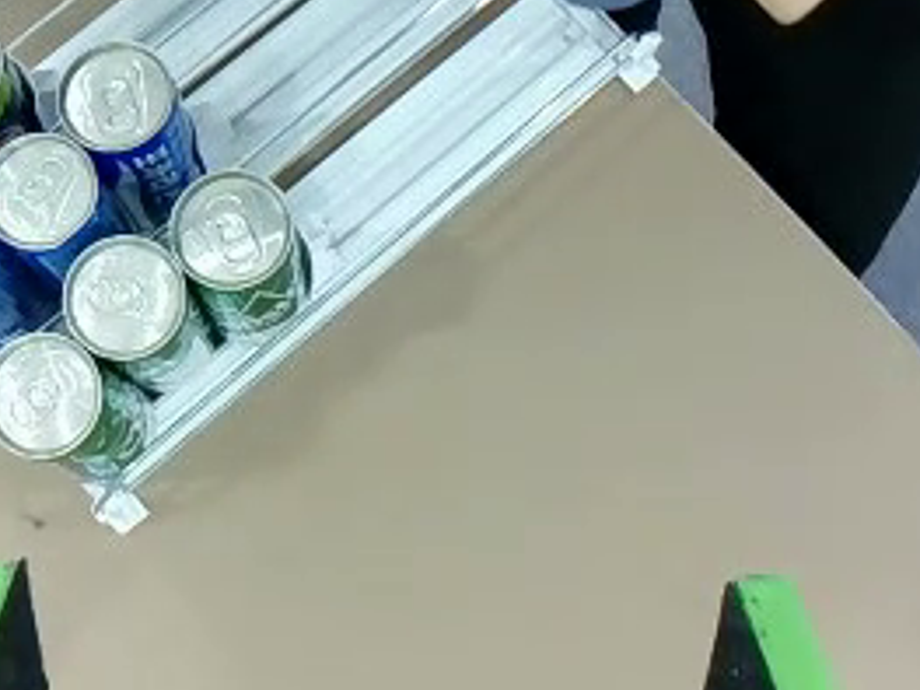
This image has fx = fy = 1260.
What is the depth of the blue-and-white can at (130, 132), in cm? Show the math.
Physical size ≈ 4.5 cm
Edge pixels: (96, 161), (177, 94)
Size in the image = √((177 − 96)² + (161 − 94)²) = 105 px
Depth = focal length × physical size / size in the image = 1260 × 4.5 / 105 = 54.0 cm
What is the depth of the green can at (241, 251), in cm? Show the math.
Physical size ≈ 4.9 cm
Edge pixels: (188, 278), (295, 225)
Size in the image = √((295 − 188)² + (278 − 225)²) = 119 px
Depth = focal length × physical size / size in the image = 1260 × 4.9 / 119 = 51.9 cm
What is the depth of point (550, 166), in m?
0.670
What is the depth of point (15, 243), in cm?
51.4
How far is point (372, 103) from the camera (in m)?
0.676
